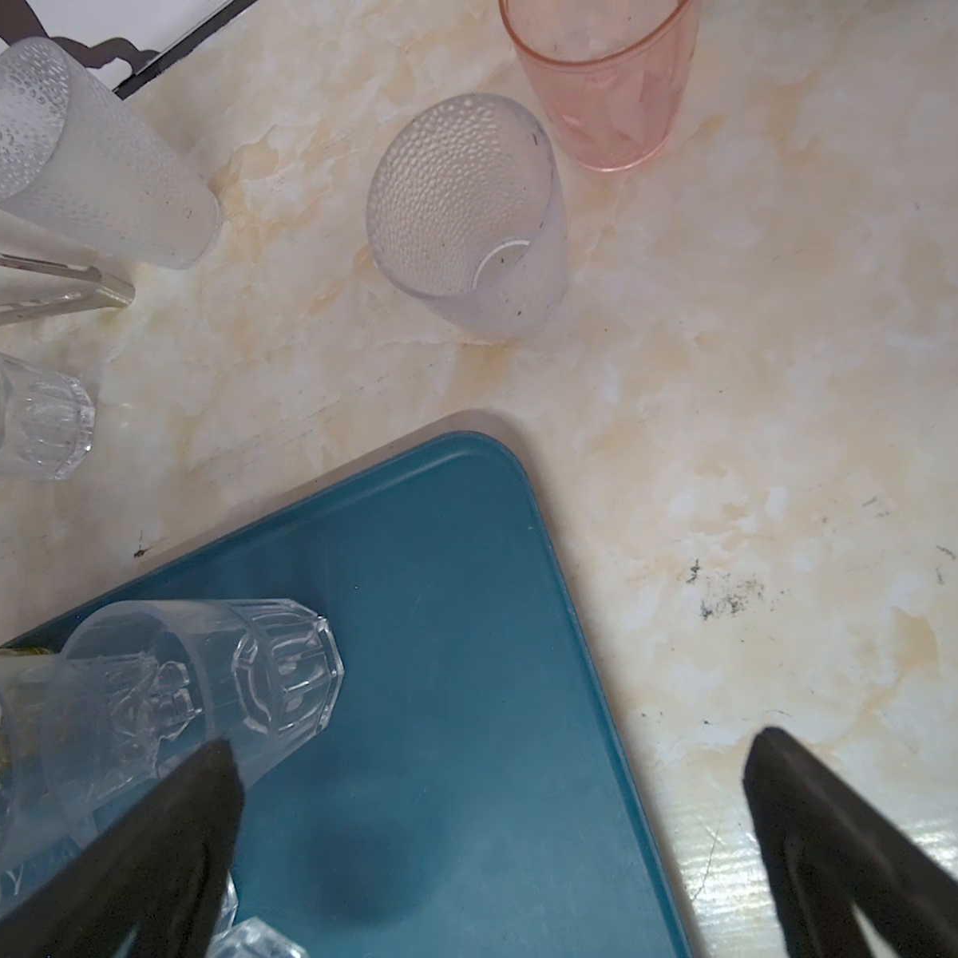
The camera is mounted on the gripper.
The left-right offset of the frosted tumbler near (65, 161) with respect to the end effector is 20 centimeters to the left.
The left-right offset of the teal tray near (448, 829) with respect to the end effector is 2 centimeters to the left.
The forward offset of the frosted tumbler near (65, 161) from the gripper's fingertips along the gripper's pointing direction is 21 centimeters.
Counting only the direction the gripper points, the teal tray near (448, 829) is ahead of the jaw tips by 9 centimeters.
Relative to where the jaws point in the wrist view, the teal tray near (448, 829) is 16 centimeters down.
